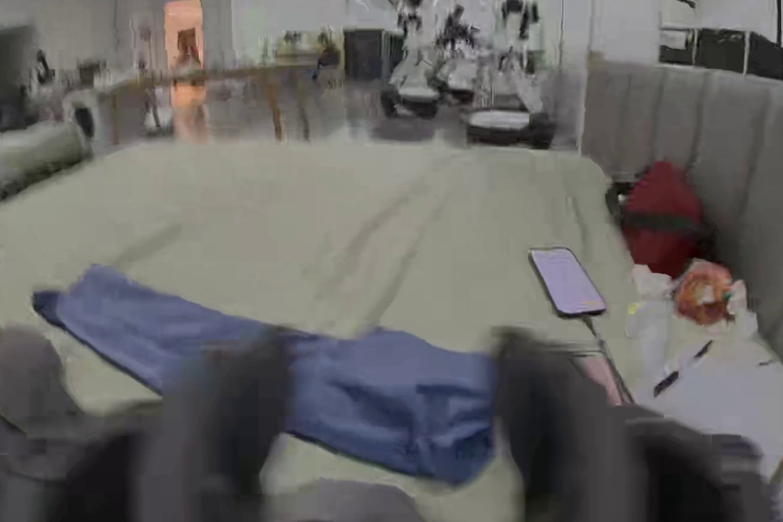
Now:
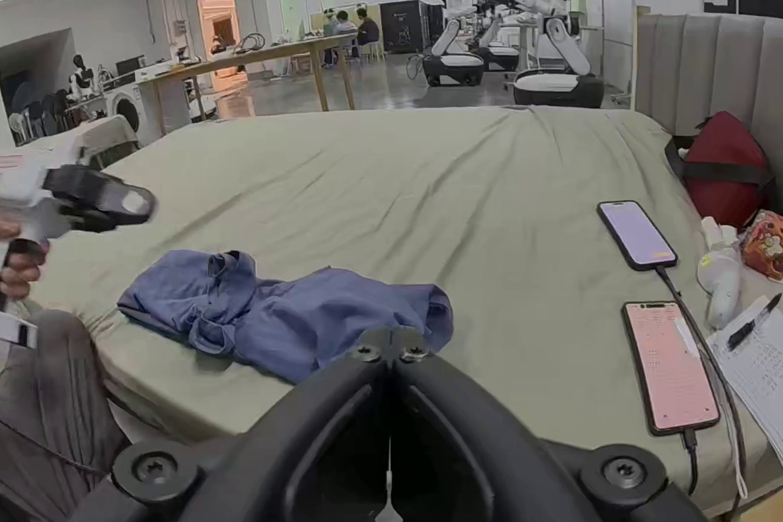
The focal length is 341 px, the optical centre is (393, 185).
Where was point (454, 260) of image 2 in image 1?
[384, 304]
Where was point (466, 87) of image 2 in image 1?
[421, 119]
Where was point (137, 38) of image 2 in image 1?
[101, 40]
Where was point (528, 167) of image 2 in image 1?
[466, 211]
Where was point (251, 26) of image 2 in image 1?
[215, 39]
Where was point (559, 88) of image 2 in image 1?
[510, 126]
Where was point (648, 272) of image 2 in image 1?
[574, 321]
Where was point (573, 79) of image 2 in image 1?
[525, 117]
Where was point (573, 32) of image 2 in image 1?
[529, 71]
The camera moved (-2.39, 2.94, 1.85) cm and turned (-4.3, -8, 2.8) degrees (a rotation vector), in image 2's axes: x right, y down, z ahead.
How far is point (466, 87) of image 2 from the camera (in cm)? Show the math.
In image 1: (421, 119)
Lens distortion: small
Corrected for the turn = (421, 119) rotated by (4.3, 8, -2.8) degrees = (467, 88)
Shift in x = 467 - 466 = 1 px, too small to triangulate
Depth by eye ≈ 388.6 cm
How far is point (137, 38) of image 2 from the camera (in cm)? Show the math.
In image 1: (101, 40)
Lens distortion: too large to triangulate
Depth by eye ≈ 589.7 cm
